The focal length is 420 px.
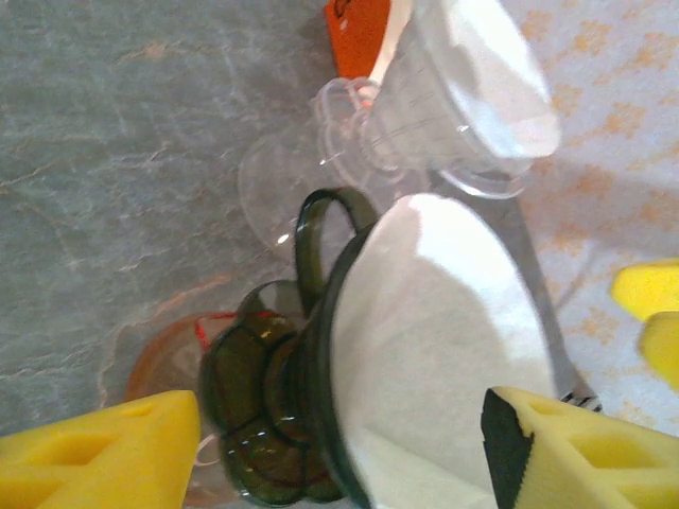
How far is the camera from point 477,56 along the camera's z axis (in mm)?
184

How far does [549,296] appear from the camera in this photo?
63.0cm

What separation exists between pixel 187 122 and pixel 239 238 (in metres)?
0.090

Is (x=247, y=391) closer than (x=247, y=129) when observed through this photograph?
Yes

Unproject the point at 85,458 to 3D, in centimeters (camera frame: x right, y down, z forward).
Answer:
(-4.3, 3.5, 7.1)

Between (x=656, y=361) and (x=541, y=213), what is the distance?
0.630 meters

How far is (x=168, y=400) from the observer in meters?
0.083

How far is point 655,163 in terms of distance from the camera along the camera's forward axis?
580 millimetres

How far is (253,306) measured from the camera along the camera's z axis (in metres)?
0.182

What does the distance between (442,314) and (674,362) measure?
6.9 centimetres

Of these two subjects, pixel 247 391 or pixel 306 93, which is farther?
pixel 306 93

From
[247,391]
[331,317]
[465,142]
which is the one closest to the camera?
[331,317]

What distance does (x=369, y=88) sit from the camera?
0.869 ft

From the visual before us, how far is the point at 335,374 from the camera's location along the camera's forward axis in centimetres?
10.3

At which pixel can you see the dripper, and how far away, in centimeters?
[265, 414], 16.7 centimeters

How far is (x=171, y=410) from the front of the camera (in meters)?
0.081

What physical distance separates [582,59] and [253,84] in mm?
567

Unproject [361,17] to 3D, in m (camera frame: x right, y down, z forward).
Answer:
(0.026, -0.230, 0.401)
